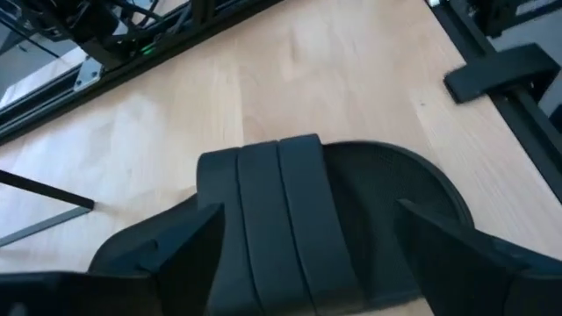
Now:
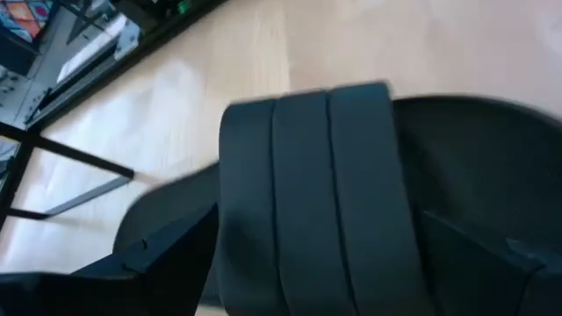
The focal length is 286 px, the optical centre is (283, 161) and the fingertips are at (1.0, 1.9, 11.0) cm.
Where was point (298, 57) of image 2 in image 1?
[250, 105]
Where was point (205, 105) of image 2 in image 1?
[167, 142]
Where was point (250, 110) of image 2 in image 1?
[220, 157]
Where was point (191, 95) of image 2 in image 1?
[153, 131]
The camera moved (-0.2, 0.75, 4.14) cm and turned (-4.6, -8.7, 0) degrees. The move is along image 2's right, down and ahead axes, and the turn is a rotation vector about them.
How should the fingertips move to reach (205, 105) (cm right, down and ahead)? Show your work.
Same point in image 1: (167, 142)
Lens distortion: small
Without the rotation = (167, 142) rotated by (4.6, 8.7, 0) degrees = (214, 120)
Disparity in y = 120 - 105 = 15 px
Pixels from centre = 120 - 161 = -41 px
Depth = (focal length * move down - pixels from centre * move ahead) / disparity = (286 * 0.75 - (-41) * 4.14) / 15 = (214.5 - (-169.74)) / 15 = 384.24 / 15 = 25.6 cm
Right of the camera = (x - centre x) * depth / focal length = (205 - 283) * 25.6 / 286 = -7.0 cm
Down from the camera = (y - centre y) * depth / focal length = (105 - 161) * 25.6 / 286 = -5.0 cm
Offset = (right, down, depth) - fingertips = (-7.0, -5.0, 25.6) - (1.0, 1.9, 11.0) = (-8.0, -6.9, 14.6) cm
Between the fingers? no
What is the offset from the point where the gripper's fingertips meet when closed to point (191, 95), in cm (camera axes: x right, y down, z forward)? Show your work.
Same point in image 1: (153, 131)
Lens distortion: small
Without the rotation = (153, 131) rotated by (4.6, 8.7, 0) degrees = (201, 110)
Disparity in y = 110 - 95 = 15 px
Pixels from centre = 110 - 161 = -51 px
Depth = (focal length * move down - pixels from centre * move ahead) / disparity = (286 * 0.75 - (-51) * 4.14) / 15 = (214.5 - (-211.14)) / 15 = 425.64 / 15 = 28.4 cm
Right of the camera = (x - centre x) * depth / focal length = (191 - 283) * 28.4 / 286 = -9.1 cm
Down from the camera = (y - centre y) * depth / focal length = (95 - 161) * 28.4 / 286 = -6.6 cm
Offset = (right, down, depth) - fingertips = (-9.1, -6.6, 28.4) - (1.0, 1.9, 11.0) = (-10.1, -8.5, 17.4) cm
Between the fingers? no
